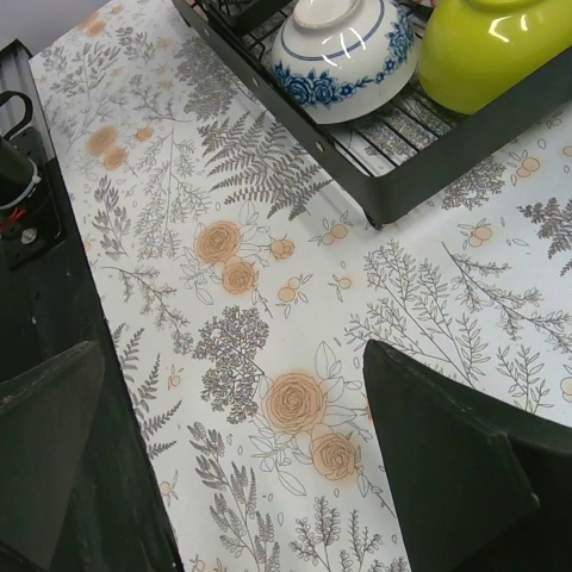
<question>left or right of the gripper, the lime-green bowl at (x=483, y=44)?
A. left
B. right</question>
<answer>B</answer>
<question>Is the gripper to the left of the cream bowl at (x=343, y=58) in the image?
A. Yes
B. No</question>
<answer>A</answer>
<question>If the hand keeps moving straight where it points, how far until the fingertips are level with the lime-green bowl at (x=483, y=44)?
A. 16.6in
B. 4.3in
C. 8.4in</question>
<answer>C</answer>
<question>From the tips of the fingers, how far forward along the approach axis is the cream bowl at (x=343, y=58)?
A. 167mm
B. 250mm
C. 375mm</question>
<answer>B</answer>
